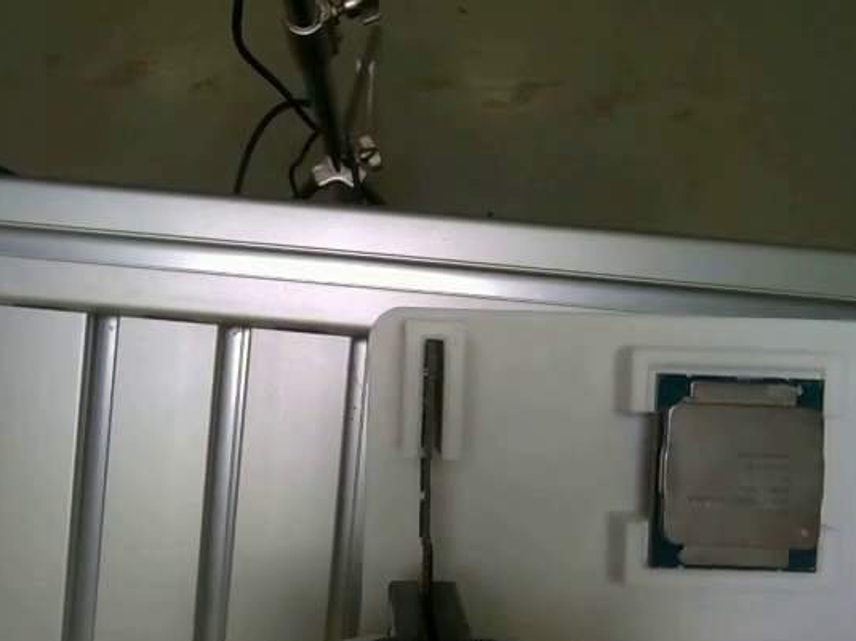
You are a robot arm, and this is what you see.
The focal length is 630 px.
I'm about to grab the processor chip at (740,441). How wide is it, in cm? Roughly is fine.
About 4 centimetres, judging by the image.

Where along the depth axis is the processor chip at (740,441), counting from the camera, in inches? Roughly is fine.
Roughly 6 inches.

